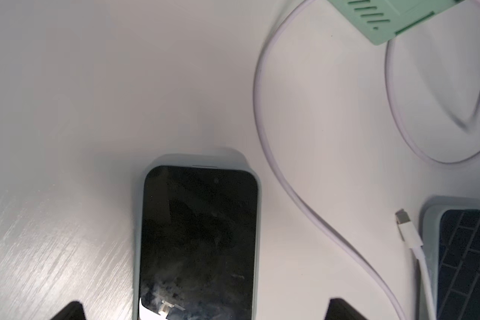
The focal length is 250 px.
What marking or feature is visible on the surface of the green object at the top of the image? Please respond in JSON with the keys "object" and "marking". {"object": "green object", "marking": "a row of parallel slots"}
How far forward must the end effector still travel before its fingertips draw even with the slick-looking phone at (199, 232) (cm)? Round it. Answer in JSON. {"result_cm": 5}
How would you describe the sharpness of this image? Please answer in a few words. Somewhat soft and grainy.
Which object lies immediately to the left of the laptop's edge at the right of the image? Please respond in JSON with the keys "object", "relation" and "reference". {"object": "white cable with a connector", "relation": "next to", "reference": "laptop"}
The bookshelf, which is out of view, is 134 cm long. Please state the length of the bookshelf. The bookshelf is 134 cm long.
